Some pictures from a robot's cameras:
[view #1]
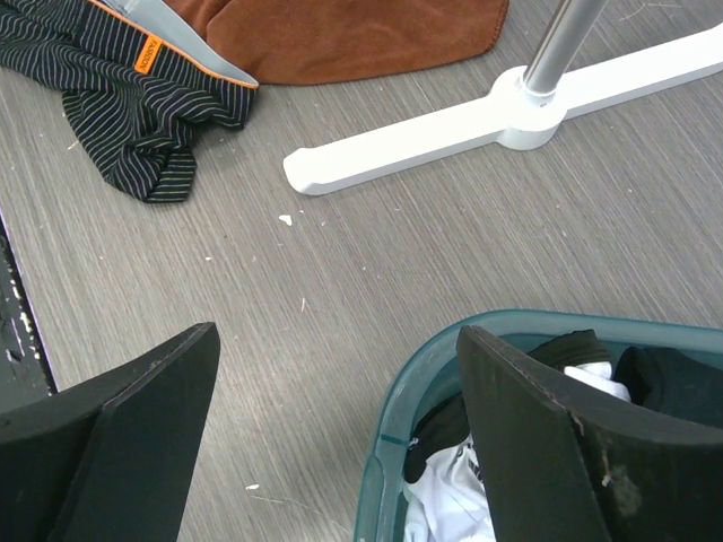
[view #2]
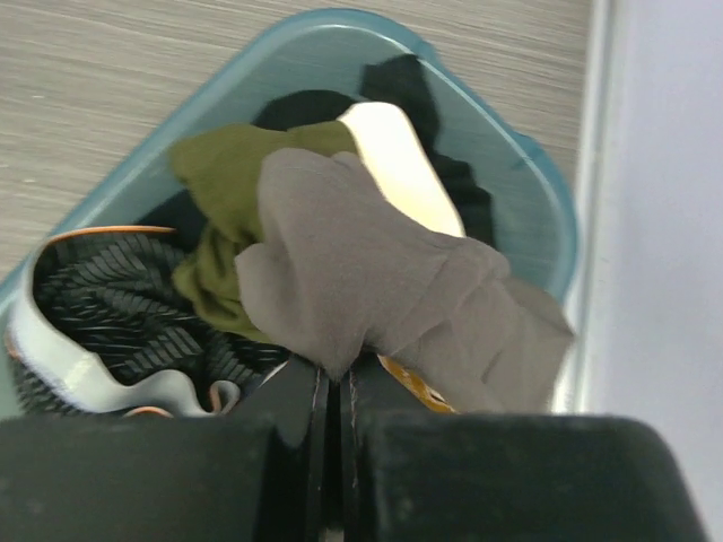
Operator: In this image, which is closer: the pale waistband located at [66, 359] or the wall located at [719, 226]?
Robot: pale waistband
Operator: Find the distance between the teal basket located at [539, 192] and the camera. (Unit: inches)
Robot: 12.6
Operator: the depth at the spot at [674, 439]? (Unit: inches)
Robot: 13.5
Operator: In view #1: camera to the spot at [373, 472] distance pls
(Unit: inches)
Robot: 9.7
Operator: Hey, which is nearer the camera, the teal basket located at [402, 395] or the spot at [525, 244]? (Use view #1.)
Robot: teal basket located at [402, 395]
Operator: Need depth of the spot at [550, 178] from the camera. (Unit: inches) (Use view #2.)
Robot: 12.4
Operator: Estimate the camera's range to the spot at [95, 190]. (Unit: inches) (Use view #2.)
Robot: 10.8
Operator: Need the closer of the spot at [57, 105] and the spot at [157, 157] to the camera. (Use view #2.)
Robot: spot at [157, 157]
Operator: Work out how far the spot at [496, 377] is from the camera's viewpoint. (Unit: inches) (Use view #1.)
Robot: 4.5
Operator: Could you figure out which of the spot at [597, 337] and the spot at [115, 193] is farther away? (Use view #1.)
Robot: spot at [115, 193]
